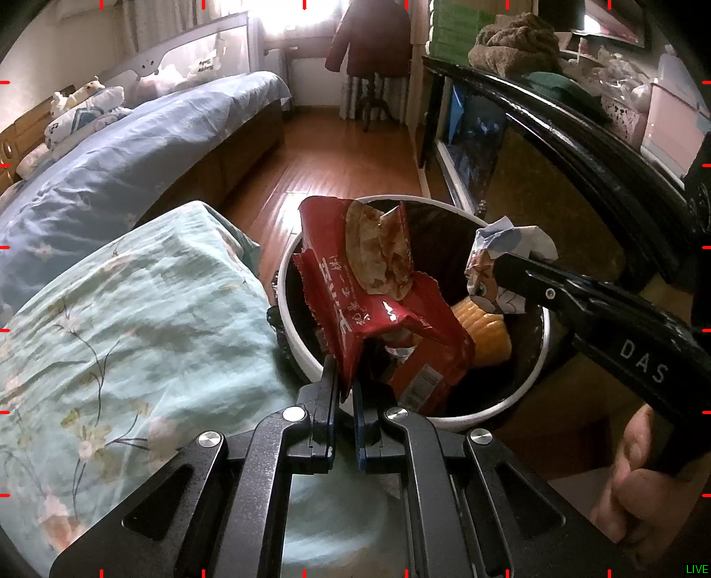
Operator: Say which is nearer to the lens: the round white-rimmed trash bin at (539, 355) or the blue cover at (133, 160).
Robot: Closer: the round white-rimmed trash bin
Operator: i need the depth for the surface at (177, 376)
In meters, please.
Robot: I'd estimate 0.160 meters.
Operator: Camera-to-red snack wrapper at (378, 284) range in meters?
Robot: It's 0.108 meters away.
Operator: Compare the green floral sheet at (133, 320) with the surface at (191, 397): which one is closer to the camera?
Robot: The closer one is the surface at (191, 397).
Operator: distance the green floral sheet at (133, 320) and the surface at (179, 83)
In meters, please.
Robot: roughly 2.013 meters
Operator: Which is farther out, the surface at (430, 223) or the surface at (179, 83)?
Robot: The surface at (179, 83), it's more distant.
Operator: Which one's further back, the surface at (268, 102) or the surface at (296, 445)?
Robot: I'd go with the surface at (268, 102).
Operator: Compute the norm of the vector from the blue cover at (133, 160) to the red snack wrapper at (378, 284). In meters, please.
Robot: Around 0.728 meters.
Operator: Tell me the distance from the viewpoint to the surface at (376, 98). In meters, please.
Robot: The depth is 1.760 meters.
